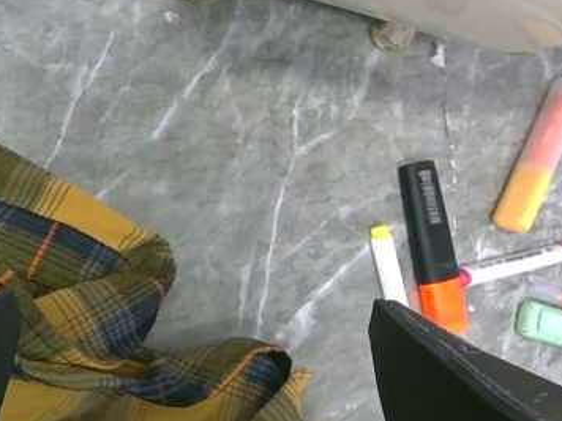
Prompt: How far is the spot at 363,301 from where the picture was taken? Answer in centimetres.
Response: 37.1

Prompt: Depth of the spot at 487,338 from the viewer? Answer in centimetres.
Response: 41.2

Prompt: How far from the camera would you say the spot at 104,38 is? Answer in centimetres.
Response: 31.2

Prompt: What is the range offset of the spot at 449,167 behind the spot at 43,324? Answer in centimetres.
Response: 18.7

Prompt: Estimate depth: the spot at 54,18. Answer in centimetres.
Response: 30.1

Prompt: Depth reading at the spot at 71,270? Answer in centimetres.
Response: 26.6

